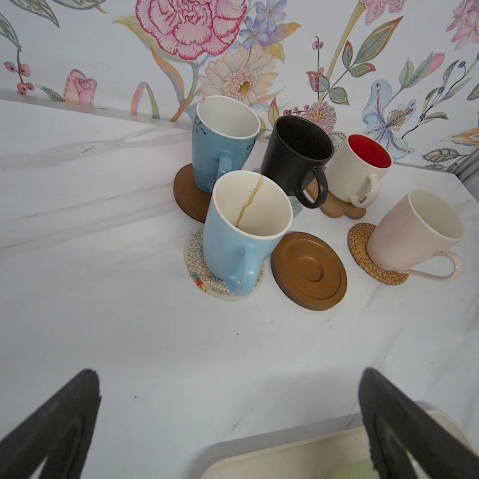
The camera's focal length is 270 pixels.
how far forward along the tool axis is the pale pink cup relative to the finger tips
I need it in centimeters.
23.7 centimetres
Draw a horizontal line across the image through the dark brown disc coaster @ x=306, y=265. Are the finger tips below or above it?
below
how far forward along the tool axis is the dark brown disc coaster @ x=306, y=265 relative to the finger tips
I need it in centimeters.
25.0 centimetres
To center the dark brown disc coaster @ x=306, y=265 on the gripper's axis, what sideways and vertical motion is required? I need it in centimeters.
10.6 centimetres to the right and 11.6 centimetres down
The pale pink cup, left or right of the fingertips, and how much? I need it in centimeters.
23.5 centimetres to the right
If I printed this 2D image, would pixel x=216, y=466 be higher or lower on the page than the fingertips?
lower
